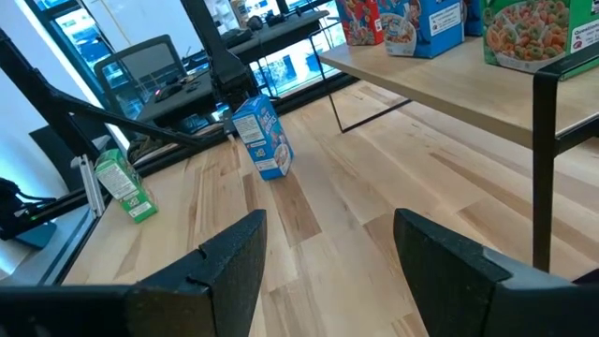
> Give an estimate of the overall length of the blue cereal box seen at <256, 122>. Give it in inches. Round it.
5
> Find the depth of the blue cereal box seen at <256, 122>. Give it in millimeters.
457
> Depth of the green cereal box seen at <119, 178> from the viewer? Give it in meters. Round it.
0.51
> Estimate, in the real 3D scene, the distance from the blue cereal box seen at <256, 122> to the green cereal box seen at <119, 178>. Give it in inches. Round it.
10
